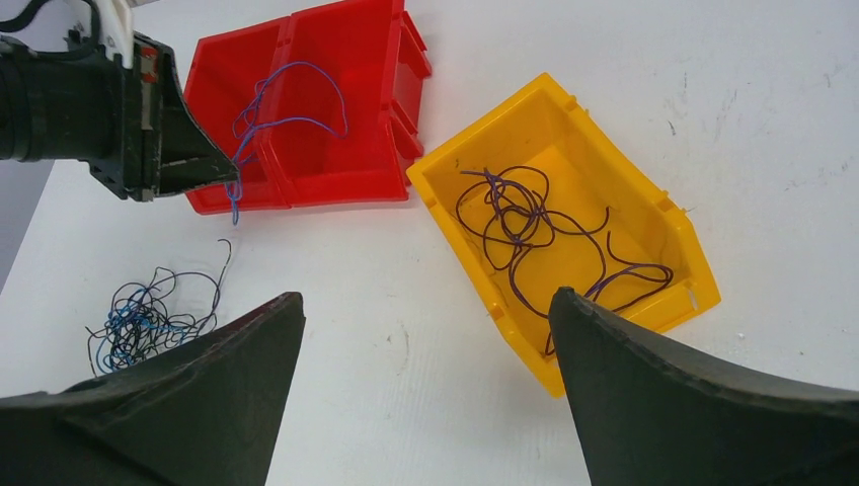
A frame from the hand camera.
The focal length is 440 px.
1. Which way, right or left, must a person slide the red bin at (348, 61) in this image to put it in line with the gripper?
right
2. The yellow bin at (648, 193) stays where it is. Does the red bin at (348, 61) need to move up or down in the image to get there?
down
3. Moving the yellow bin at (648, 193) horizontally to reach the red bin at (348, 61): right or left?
left
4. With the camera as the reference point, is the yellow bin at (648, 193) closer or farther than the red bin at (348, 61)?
closer
